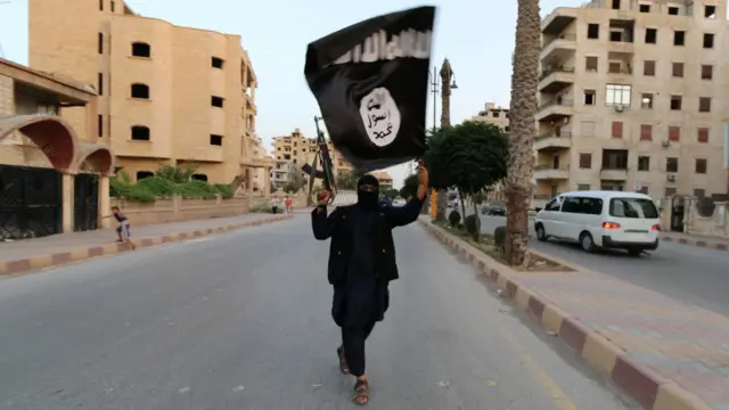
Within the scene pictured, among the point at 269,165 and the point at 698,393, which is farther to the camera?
the point at 269,165

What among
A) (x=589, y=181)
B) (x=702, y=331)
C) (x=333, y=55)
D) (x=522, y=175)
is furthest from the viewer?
(x=589, y=181)

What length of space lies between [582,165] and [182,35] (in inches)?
1574

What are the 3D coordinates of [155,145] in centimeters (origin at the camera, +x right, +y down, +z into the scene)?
(-1720, -492, 4144)

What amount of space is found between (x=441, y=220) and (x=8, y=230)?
784 inches

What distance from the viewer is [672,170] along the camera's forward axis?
5119 cm

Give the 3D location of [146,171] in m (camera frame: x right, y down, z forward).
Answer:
(-18.39, -2.83, 42.44)

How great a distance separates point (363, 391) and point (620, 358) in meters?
2.33

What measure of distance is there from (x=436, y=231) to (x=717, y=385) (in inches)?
749

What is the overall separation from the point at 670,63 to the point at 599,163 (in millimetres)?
12690

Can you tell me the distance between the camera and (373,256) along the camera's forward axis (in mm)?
3721

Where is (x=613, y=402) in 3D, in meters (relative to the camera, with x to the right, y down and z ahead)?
(1.90, 1.51, 3.84)

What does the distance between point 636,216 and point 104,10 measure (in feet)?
141

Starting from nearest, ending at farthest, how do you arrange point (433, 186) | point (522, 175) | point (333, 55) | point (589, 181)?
1. point (333, 55)
2. point (522, 175)
3. point (433, 186)
4. point (589, 181)

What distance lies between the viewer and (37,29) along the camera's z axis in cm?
3981

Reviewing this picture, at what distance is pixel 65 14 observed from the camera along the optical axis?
3981 centimetres

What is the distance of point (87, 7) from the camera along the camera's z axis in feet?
132

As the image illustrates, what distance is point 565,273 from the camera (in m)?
9.37

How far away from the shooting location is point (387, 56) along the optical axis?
3.65 m

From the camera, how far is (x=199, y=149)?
43844 mm

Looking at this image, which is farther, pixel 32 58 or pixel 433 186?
pixel 32 58

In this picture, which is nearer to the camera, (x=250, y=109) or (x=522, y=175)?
(x=522, y=175)

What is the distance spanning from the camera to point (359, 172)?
3.59m
